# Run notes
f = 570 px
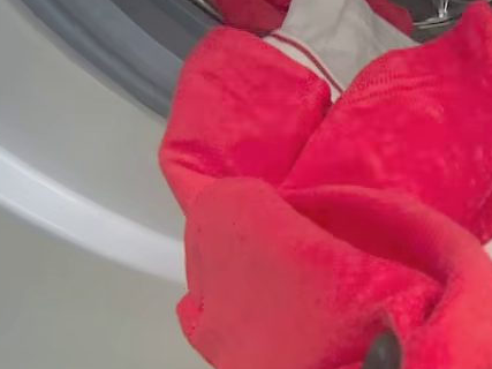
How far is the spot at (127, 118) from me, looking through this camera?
26.5 centimetres.
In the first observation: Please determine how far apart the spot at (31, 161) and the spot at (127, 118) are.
4.8 centimetres.
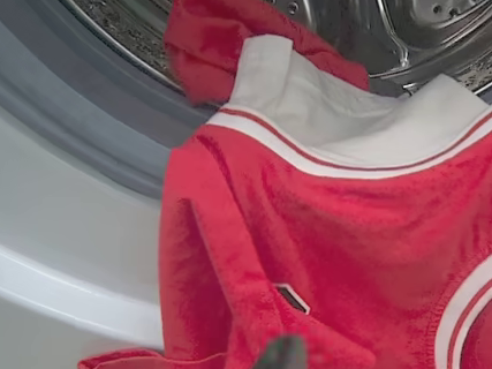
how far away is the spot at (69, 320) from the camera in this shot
30.0 centimetres.
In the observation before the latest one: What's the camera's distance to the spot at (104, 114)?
26.6 centimetres.
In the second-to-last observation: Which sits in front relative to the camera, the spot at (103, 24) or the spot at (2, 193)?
The spot at (103, 24).
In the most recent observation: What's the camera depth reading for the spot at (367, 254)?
25.1 centimetres.
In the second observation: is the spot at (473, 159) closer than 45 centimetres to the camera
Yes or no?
Yes.
